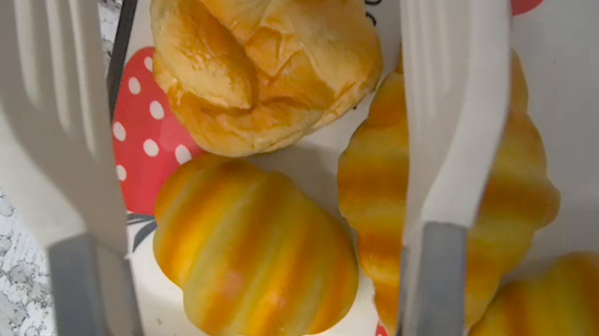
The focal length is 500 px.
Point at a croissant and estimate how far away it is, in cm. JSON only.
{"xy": [255, 257], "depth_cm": 18.4}
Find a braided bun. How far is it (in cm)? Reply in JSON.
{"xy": [262, 35], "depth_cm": 18.7}
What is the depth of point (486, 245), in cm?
17.7
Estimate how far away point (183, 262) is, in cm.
19.6
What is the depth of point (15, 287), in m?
0.25
